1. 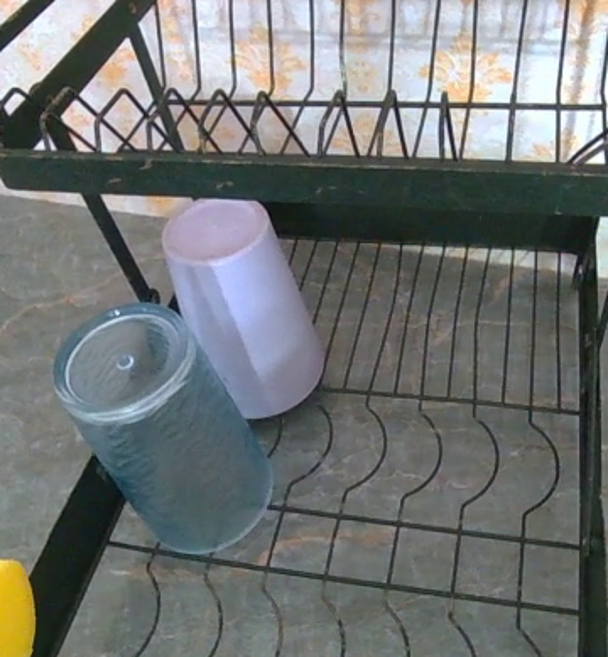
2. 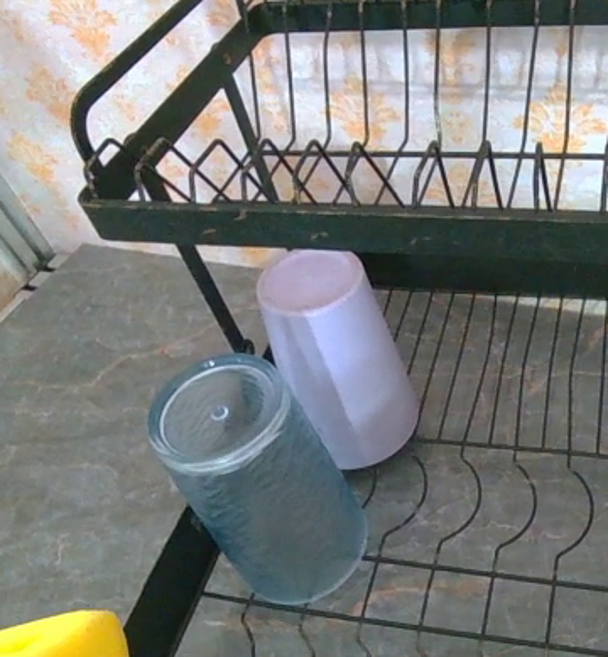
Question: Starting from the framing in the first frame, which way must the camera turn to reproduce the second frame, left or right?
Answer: left

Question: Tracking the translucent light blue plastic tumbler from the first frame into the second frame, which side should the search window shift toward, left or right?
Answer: right

